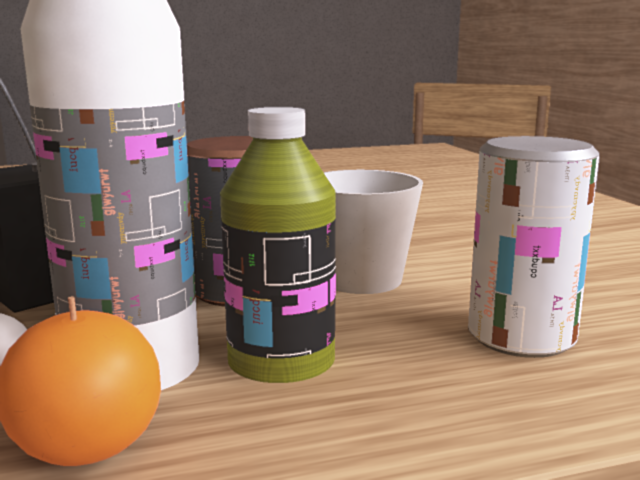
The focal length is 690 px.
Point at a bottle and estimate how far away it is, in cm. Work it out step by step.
Location: (279, 254)
Edges: (278, 107), (278, 382)
Size in the image = 382 - 107 = 275 px
Real size ≈ 14.8 cm
Distance from the camera = focal length * real size / size in the image = 690 * 14.8 / 275 = 37.1 cm
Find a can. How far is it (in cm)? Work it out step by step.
Location: (531, 243)
Edges: (525, 356), (540, 137)
Size in the image = sqrt((540 - 525)^2 + (356 - 137)^2) = 220 px
Real size ≈ 12.8 cm
Distance from the camera = focal length * real size / size in the image = 690 * 12.8 / 220 = 40.1 cm
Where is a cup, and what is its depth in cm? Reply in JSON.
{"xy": [373, 228], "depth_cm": 48.1}
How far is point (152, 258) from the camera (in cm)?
34.8
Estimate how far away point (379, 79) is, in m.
3.752
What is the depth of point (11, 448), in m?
0.318
